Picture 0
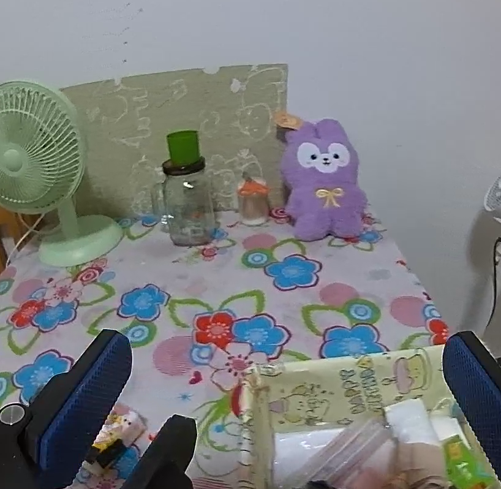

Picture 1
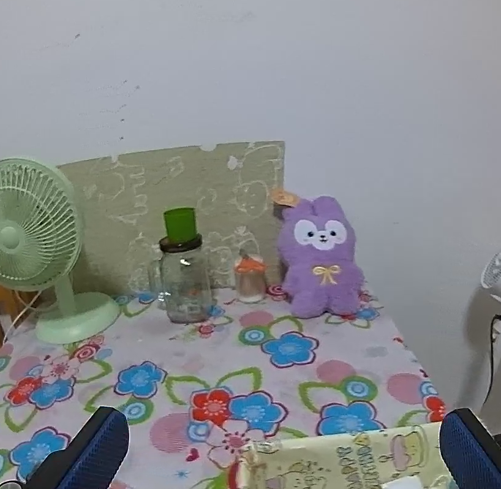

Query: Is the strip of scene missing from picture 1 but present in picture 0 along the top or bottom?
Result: bottom
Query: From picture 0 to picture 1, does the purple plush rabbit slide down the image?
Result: yes
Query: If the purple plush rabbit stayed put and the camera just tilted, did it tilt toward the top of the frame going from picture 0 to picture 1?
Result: yes
